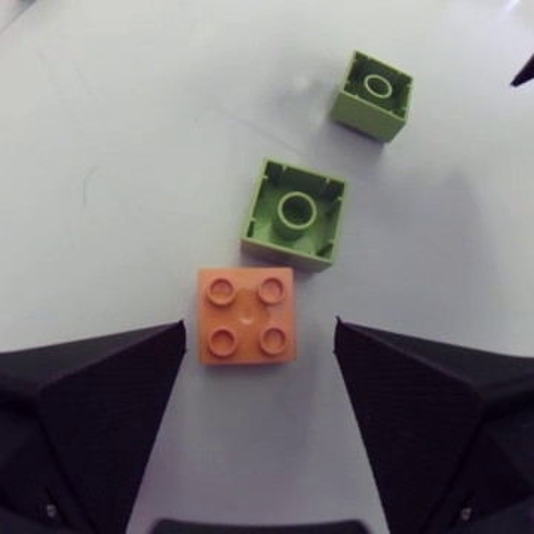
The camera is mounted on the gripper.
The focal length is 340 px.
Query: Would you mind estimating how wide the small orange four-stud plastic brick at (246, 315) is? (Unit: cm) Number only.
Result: 3.1
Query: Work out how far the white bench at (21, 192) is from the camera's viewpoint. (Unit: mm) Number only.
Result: 129
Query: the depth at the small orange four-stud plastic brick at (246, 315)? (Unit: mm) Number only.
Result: 104
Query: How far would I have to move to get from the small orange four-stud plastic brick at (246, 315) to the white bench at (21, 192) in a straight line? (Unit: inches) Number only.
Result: 4.7
